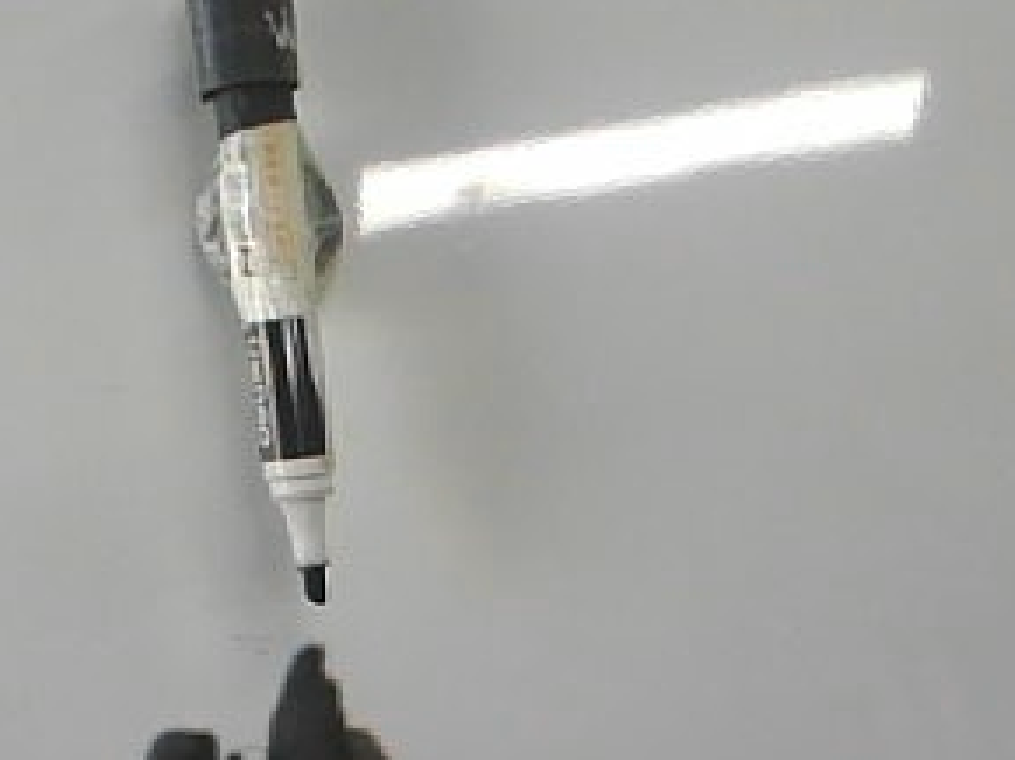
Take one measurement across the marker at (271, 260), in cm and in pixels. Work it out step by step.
True span ≈ 2.5 cm
Edge pixels: (212, 263), (335, 258)
Apparent span = sqrt((335 - 212)^2 + (263 - 258)^2) = 123 px
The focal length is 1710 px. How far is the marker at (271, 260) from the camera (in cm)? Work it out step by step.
Depth = focal length * true span / apparent span = 1710 * 2.5 / 123 = 34.8 cm
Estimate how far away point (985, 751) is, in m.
0.371
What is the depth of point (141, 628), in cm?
37.0
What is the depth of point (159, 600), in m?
0.370
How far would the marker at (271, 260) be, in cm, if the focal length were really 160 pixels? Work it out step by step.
Depth = focal length * true span / apparent span = 160 * 2.5 / 123 = 3.3 cm
